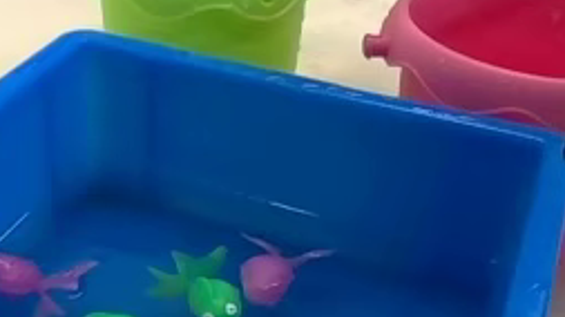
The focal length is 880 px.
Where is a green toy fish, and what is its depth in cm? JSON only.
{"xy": [217, 304], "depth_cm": 30.5}
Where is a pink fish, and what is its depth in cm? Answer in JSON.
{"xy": [10, 273], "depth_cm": 30.5}
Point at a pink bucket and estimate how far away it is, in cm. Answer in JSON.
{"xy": [554, 54], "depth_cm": 38.3}
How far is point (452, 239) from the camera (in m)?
0.308
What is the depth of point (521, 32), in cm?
38.6
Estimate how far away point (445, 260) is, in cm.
31.3
